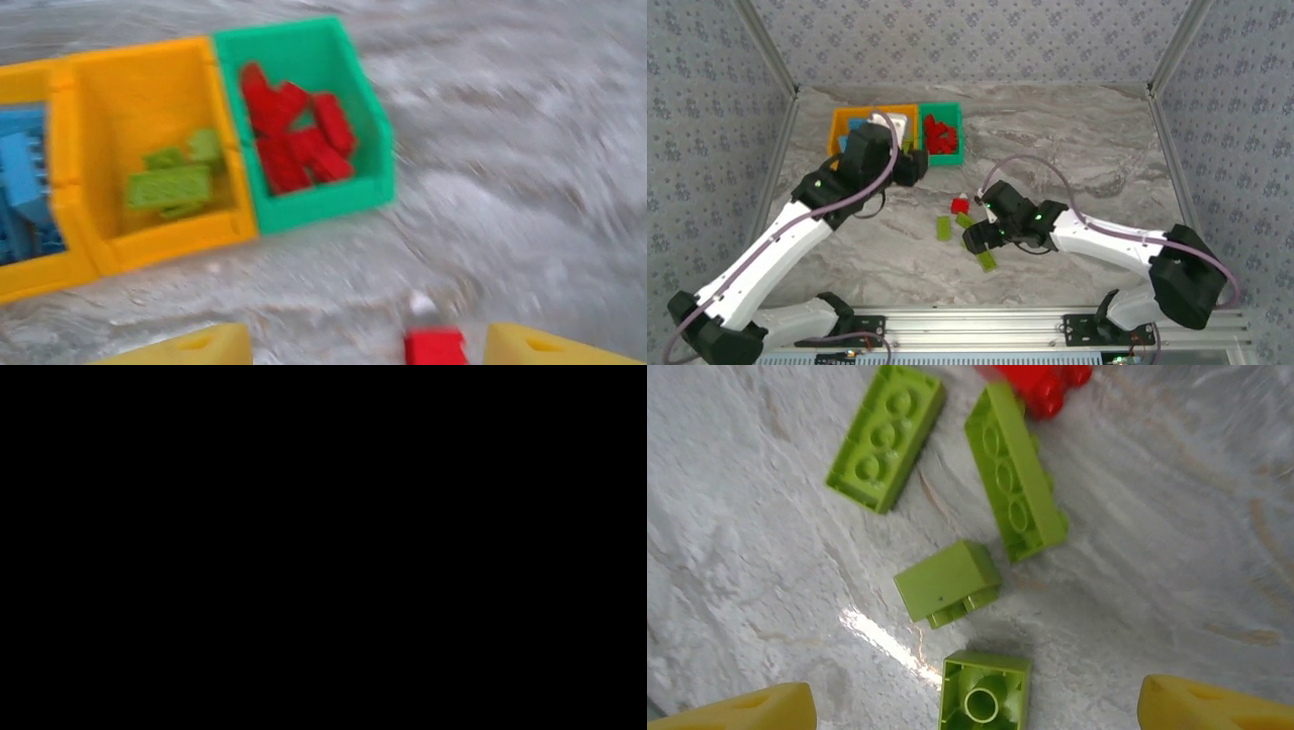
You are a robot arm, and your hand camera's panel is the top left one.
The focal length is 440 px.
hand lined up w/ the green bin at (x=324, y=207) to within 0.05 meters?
No
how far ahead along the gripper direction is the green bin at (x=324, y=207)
Approximately 10.0 inches
